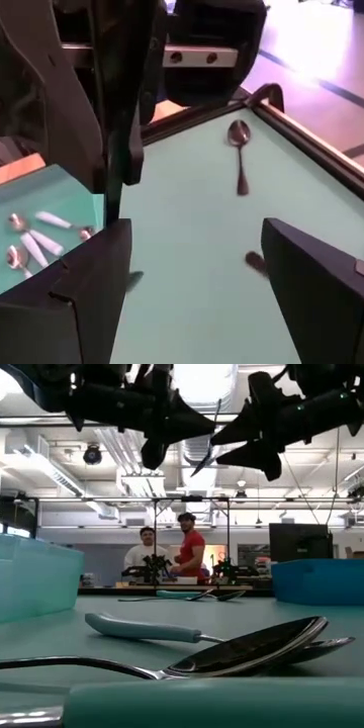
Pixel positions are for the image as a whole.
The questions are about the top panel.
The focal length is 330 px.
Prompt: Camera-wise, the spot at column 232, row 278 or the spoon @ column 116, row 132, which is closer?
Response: The spoon @ column 116, row 132.

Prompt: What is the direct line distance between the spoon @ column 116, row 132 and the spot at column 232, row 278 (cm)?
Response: 30.5 centimetres.

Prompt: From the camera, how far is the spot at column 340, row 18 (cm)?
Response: 331.1 centimetres.

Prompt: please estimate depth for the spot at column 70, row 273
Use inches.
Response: 2.6 inches.

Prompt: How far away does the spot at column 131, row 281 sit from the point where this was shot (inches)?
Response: 15.7 inches.

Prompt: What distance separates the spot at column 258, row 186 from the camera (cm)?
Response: 46.8 centimetres.

